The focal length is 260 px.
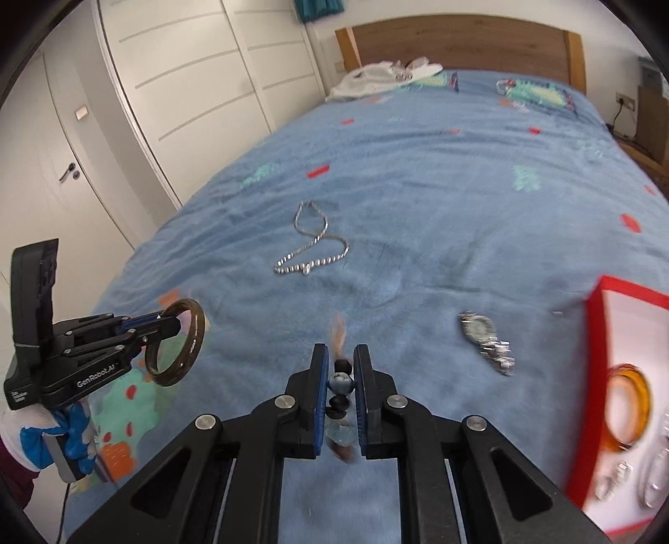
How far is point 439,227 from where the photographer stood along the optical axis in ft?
0.852

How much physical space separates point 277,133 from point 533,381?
1.062 m

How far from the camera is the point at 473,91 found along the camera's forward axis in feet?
2.483

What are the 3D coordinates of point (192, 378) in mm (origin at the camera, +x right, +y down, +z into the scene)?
(-153, 96, 223)

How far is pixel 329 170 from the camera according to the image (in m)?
0.422

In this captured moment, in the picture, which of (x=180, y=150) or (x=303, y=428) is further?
(x=180, y=150)

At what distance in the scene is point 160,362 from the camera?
25.1cm

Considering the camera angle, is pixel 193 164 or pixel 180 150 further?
pixel 193 164

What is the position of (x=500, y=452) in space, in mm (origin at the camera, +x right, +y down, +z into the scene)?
(41, 43, 46)

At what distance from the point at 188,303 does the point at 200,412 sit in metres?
0.110

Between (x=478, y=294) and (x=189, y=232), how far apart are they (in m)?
0.513

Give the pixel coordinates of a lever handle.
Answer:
[69, 169]

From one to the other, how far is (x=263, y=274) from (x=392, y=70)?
1.278 metres

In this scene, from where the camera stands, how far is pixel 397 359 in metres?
0.185

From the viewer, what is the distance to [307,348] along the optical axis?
214 mm

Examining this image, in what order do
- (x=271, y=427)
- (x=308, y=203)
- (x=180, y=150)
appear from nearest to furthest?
(x=271, y=427)
(x=308, y=203)
(x=180, y=150)

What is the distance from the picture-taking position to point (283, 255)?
29.9 cm

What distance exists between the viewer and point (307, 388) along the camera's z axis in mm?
82
